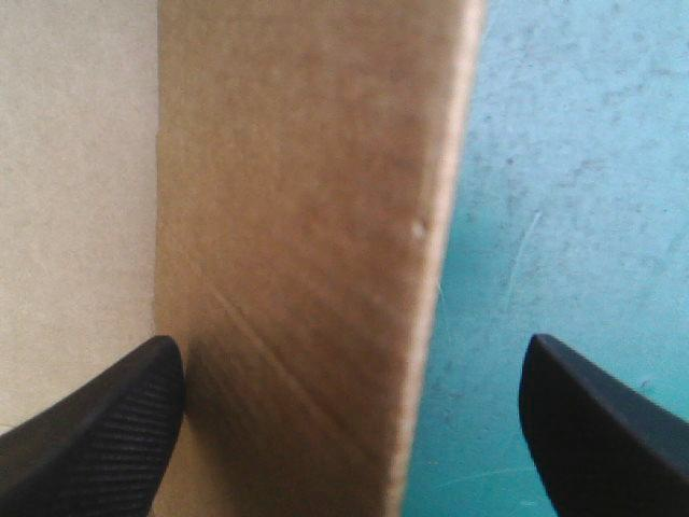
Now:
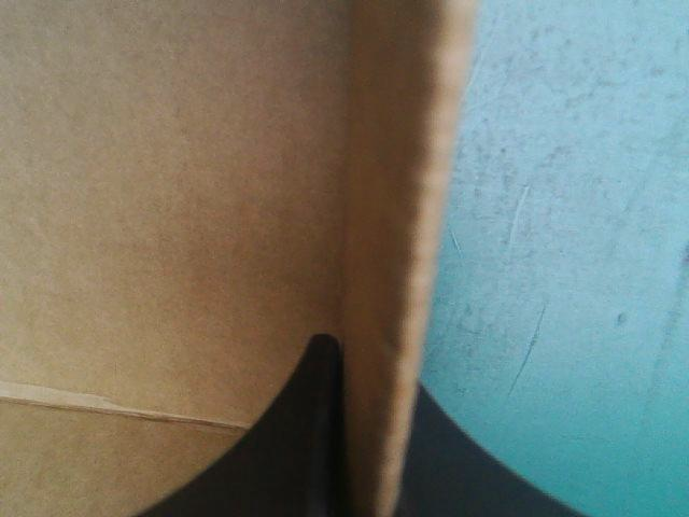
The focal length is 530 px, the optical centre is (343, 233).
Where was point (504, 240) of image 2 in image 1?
[501, 282]
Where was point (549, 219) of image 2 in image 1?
[565, 256]
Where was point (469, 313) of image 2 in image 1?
[449, 372]
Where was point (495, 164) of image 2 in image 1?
[498, 179]
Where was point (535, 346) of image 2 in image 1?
hidden
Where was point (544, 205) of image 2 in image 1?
[559, 238]
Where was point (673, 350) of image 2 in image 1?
out of view
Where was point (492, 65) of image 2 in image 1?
[504, 37]
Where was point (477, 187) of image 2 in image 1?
[470, 211]
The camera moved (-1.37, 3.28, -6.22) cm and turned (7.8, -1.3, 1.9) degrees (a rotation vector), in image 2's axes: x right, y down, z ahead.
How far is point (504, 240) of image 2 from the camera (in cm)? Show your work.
Same point in image 1: (501, 282)
Lens distortion: small
Corrected for the turn = (501, 282) rotated by (-7.8, 1.3, -1.9) degrees = (521, 351)
Parallax in y = 351 - 240 = 111 px
Pixels from centre = 351 - 233 = 118 px
Depth = (focal length · move down - pixels from centre · move ahead) / parallax = (530 · 3.28 - 118 · (-6.22)) / 111 = (1738.4 - (-733.96)) / 111 = 2472.36 / 111 = 22.3 cm
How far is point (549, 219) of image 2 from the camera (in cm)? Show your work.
Same point in image 1: (565, 256)
Lens distortion: small
Corrected for the turn = (565, 256) rotated by (-7.8, 1.3, -1.9) degrees = (585, 322)
Parallax in y = 322 - 219 = 103 px
Pixels from centre = 322 - 233 = 89 px
Depth = (focal length · move down - pixels from centre · move ahead) / parallax = (530 · 3.28 - 89 · (-6.22)) / 103 = (1738.4 - (-553.58)) / 103 = 2291.98 / 103 = 22.3 cm
